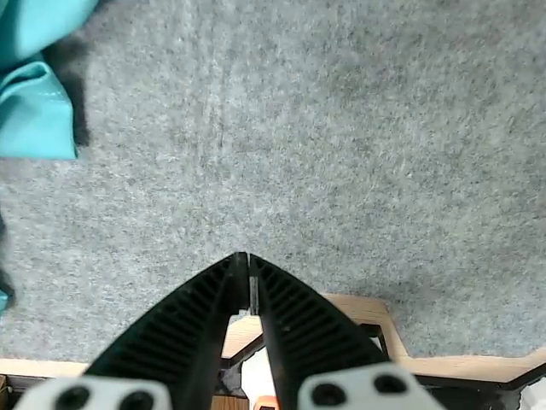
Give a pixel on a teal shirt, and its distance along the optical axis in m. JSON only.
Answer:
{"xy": [35, 85], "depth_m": 0.150}

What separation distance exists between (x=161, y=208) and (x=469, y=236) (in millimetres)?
175

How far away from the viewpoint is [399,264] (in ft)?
0.769

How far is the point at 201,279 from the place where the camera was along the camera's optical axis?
0.379 ft

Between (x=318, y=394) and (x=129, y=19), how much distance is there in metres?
0.152

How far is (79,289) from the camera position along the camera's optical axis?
235 mm

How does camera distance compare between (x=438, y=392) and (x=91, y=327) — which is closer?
(x=91, y=327)

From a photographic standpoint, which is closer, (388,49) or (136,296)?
(388,49)

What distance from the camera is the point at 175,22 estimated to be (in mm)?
158

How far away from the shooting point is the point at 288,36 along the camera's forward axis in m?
0.163

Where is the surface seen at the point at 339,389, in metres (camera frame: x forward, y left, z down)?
(0.074, -0.015, 0.036)

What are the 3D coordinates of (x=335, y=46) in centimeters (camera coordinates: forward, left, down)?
(16.6, -3.1, -6.6)

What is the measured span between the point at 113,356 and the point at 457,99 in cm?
17.6

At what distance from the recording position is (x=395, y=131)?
0.617 ft

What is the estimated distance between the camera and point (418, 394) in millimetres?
71

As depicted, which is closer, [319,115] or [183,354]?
[183,354]

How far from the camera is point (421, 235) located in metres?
0.223

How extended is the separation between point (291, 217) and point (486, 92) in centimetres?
11.0
